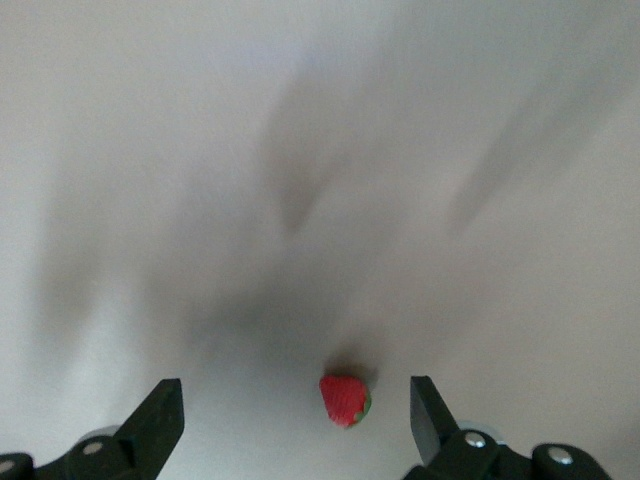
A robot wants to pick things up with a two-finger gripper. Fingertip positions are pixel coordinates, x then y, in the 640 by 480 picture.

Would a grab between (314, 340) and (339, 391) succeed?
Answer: No

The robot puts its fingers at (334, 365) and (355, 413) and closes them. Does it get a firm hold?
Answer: Yes

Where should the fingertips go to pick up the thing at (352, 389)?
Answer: [[299, 378], [394, 400]]

